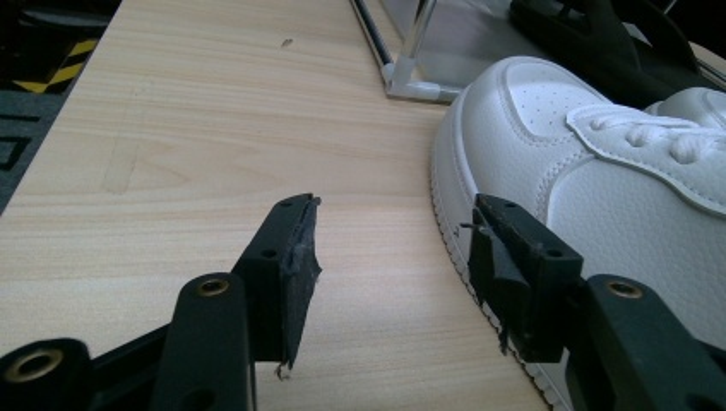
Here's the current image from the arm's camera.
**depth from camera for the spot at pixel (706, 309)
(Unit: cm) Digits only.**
9.3

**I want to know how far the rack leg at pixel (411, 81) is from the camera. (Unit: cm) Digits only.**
24.8

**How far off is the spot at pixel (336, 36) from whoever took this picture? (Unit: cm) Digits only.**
30.0

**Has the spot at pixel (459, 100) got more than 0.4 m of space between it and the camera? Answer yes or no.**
No

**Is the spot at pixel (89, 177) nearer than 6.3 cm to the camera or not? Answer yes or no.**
No

